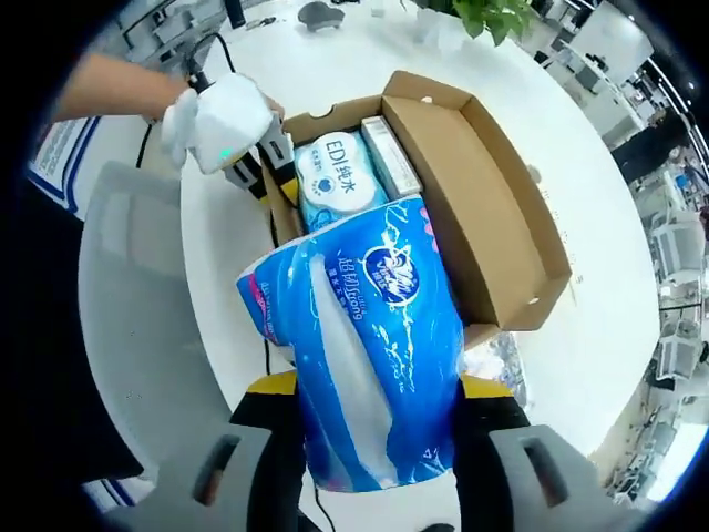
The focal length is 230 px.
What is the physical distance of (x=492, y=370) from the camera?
0.266 metres

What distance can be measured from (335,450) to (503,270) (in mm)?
215

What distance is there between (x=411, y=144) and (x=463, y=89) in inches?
12.74

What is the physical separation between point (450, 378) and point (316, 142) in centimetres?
26.6

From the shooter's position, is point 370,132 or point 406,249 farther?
point 370,132

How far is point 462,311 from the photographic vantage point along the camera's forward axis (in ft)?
0.782

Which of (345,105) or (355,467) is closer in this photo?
(355,467)

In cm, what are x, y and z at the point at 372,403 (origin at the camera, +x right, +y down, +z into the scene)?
(0.0, 4.5, 7.1)

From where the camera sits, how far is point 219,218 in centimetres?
27.5

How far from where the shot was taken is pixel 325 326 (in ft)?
0.248

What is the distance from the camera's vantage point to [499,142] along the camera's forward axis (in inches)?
10.20

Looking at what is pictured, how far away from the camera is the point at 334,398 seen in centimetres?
7.1

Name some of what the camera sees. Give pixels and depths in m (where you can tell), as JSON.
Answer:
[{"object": "computer mouse", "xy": [321, 14]}, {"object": "green potted plant", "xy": [493, 13]}, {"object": "blue tissue pack", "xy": [360, 355], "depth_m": 0.074}]

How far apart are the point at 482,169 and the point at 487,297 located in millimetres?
167

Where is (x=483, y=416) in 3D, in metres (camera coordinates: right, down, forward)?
(0.040, 0.052, 0.066)

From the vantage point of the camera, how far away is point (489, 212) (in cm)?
22.9

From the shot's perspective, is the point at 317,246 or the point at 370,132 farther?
the point at 370,132

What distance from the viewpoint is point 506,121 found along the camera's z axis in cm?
34.8
